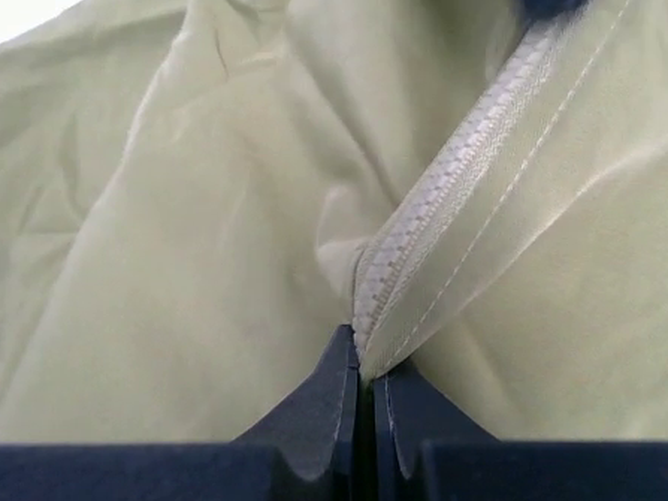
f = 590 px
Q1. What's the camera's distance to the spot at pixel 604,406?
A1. I'd estimate 172 millimeters.

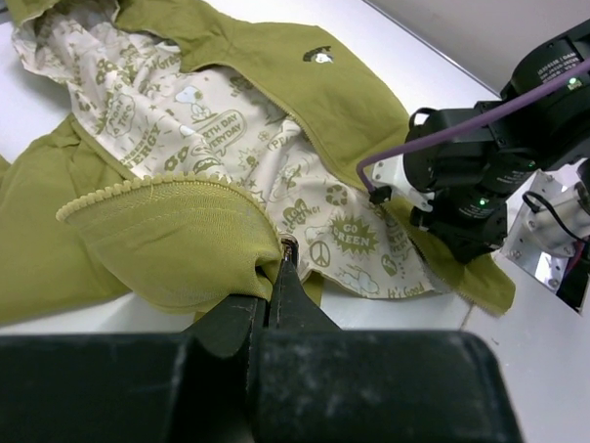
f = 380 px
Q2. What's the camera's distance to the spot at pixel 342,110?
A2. I'd estimate 528 millimeters.

